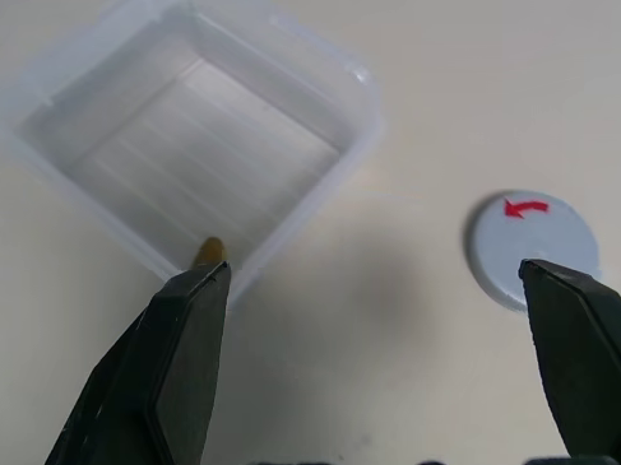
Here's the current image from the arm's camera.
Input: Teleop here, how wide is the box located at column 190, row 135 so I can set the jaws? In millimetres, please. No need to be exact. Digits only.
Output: 107
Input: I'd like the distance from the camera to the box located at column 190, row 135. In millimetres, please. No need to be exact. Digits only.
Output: 217
